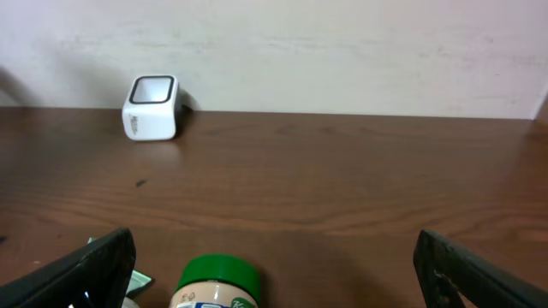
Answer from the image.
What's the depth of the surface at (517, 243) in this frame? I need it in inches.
I'd say 12.3 in.

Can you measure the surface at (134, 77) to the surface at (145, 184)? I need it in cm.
~31.2 cm

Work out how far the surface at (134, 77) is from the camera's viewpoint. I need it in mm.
Its depth is about 598 mm.

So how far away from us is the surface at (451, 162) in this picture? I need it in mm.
Around 456 mm.

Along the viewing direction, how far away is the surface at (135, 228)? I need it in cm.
It's roughly 32.4 cm from the lens.

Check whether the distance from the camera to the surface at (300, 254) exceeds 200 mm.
Yep.

